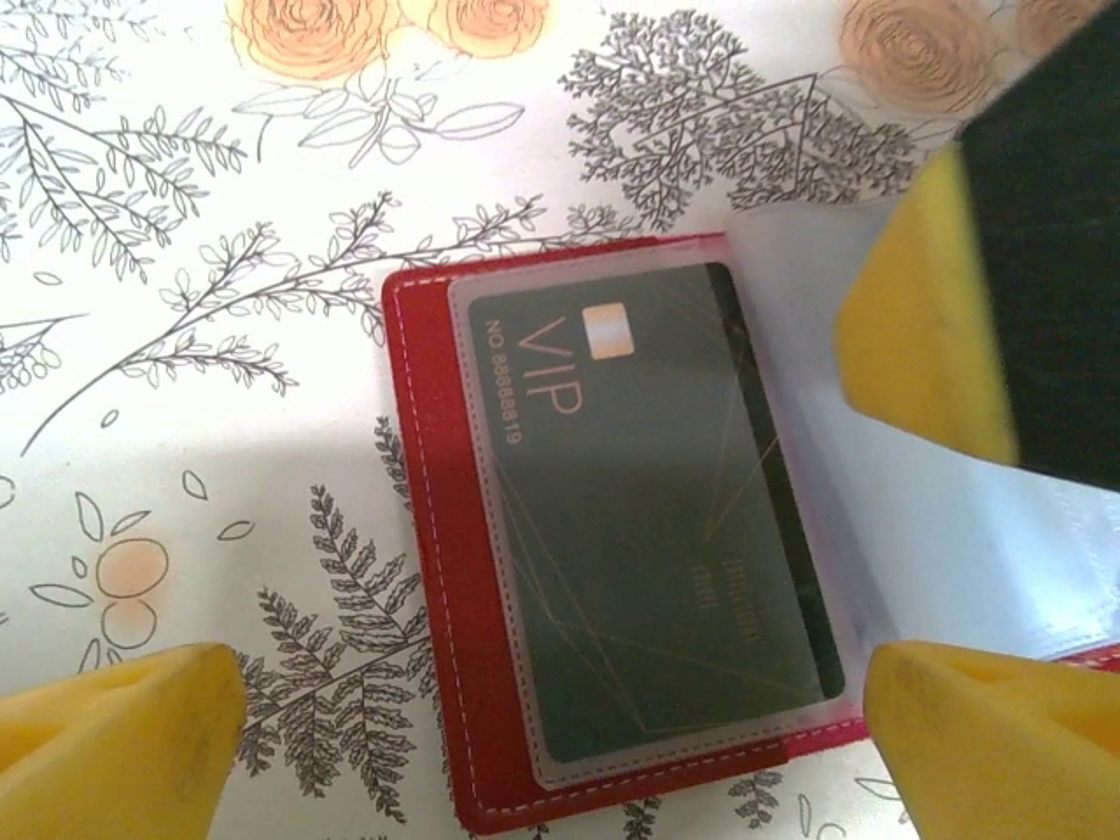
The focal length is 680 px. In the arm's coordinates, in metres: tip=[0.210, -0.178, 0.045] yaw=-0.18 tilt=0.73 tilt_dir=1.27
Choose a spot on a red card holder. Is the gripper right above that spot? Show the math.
Red card holder: pixel (499, 797)
Going straight down, the gripper lands at: (563, 658)
Offset right in the picture ≈ -0.011 m
Offset up in the picture ≈ -0.023 m
Picture right, in the arm's axes = (cos(yaw), sin(yaw)) = (cos(-0.18), sin(-0.18)) = (0.984, -0.179)
Picture up, in the arm's axes = (-sin(yaw), cos(yaw)) = (0.179, 0.984)
Move = offset right × picture right + offset up × picture up = -0.011 × (0.984, -0.179) + (-0.023) × (0.179, 0.984) = (-0.015, -0.021) m
New position = tip + move = (0.210, -0.178) + (-0.015, -0.021) = (0.195, -0.199) m
Distance to move = √((-0.015)² + (-0.021)²) = 0.026 m
Lined up (within 0.02 m)? 0.026 ≥ 0.02, so no
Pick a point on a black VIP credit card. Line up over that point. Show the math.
Black VIP credit card: pixel (671, 604)
Going straight down, the gripper lands at: (563, 658)
Offset right in the picture ≈ 0.020 m
Offset up in the picture ≈ 0.009 m
Picture right, in the arm's axes = (cos(yaw), sin(yaw)) = (cos(-0.18), sin(-0.18)) = (0.984, -0.179)
Picture up, in the arm's axes = (-sin(yaw), cos(yaw)) = (0.179, 0.984)
Move = offset right × picture right + offset up × picture up = 0.020 × (0.984, -0.179) + 0.009 × (0.179, 0.984) = (0.021, 0.005) m
New position = tip + move = (0.210, -0.178) + (0.021, 0.005) = (0.231, -0.173) m
Distance to move = √(0.021² + 0.005²) = 0.022 m
Lined up to begin with (within 0.02 m)? 0.022 ≥ 0.02, so no
